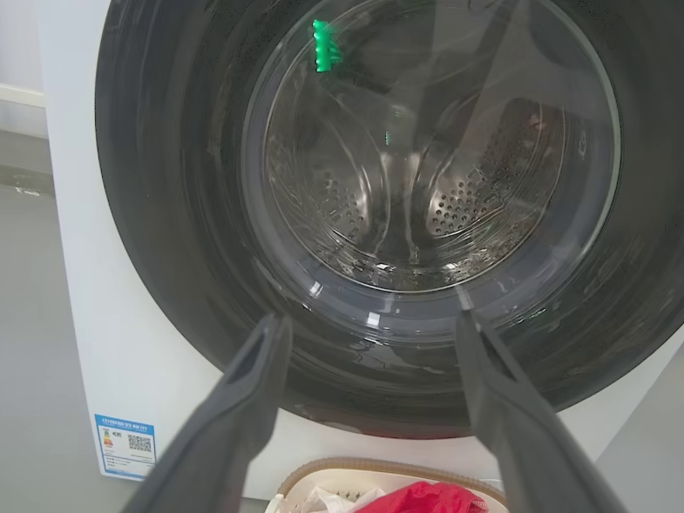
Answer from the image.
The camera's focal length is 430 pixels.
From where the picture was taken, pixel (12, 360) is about 657 millimeters away.
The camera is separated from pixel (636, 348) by 345 millimeters.
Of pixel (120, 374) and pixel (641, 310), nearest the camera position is pixel (641, 310).
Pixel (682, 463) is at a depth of 813 millimeters.
